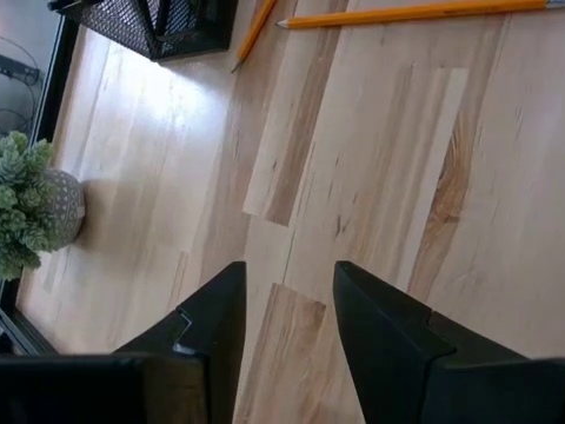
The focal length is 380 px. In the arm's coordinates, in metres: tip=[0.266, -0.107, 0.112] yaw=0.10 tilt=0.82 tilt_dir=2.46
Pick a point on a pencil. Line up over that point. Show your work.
Pencil: pixel (261, 18)
Spot straight below the gripper: (420, 284)
Offset right in the picture: about -0.099 m
Offset up in the picture: about 0.204 m
Picture right, in the arm's axes = (cos(yaw), sin(yaw)) = (cos(0.10), sin(0.10)) = (0.995, 0.100)
Picture up, in the arm's axes = (-sin(yaw), cos(yaw)) = (-0.100, 0.995)
Move = offset right * picture right + offset up * picture up = -0.099 * (0.995, 0.100) + 0.204 * (-0.100, 0.995) = (-0.119, 0.193) m
New position = tip + move = (0.266, -0.107) + (-0.119, 0.193) = (0.147, 0.086) m
Distance to move = sqrt((-0.119)^2 + 0.193^2) = 0.227 m
Lined up before the move (within 0.02 m)? 0.227 >= 0.02, so no
